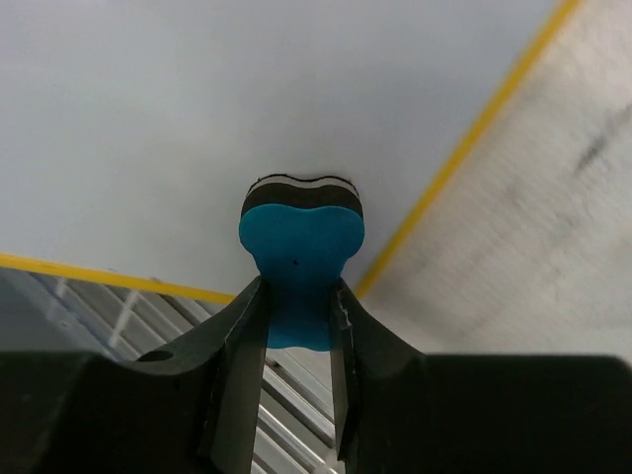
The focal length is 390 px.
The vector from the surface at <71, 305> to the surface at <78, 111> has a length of 8.3 in.
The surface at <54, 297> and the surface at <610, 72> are 13.6 in apart.
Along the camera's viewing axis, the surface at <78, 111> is 4.8 in out.
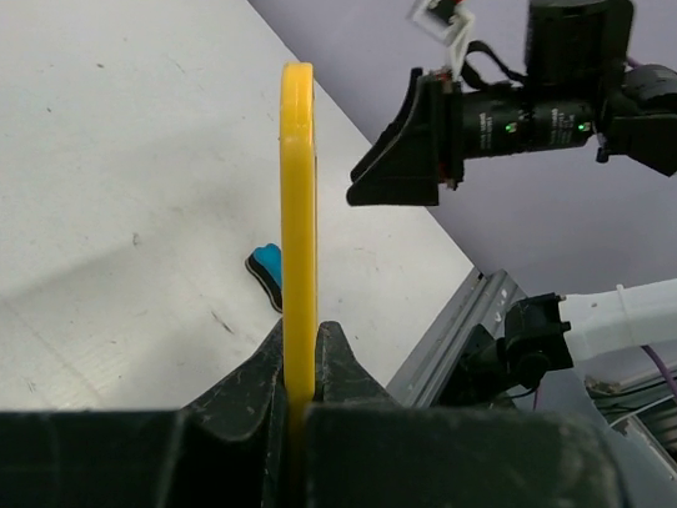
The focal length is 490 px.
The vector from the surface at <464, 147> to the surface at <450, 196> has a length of 18.4 in.
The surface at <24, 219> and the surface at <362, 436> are 17.5 in apart.
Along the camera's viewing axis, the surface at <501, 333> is 30.1 in out.
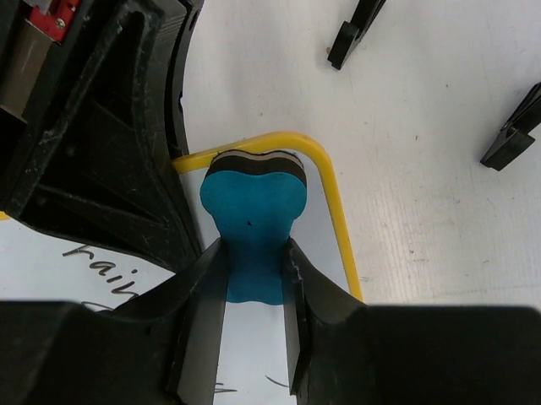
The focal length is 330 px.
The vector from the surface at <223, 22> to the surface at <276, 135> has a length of 9.1 in.
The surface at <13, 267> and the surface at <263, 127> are 8.2 in apart.
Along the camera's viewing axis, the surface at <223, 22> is 12.0 in out.
